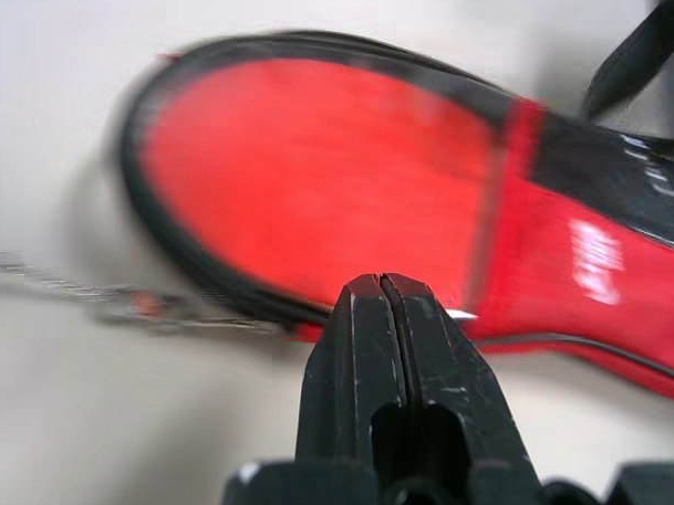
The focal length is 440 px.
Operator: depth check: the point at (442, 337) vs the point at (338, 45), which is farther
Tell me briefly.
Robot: the point at (338, 45)
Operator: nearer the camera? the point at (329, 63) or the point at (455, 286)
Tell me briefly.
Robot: Closer: the point at (455, 286)
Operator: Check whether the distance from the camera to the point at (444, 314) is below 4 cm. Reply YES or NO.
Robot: NO
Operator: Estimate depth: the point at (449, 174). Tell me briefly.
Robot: Depth: 16.5 cm.
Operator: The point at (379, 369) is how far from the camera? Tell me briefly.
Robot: Looks like 6.2 cm.
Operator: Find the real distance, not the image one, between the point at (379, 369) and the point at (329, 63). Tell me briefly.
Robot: Roughly 16.0 cm.
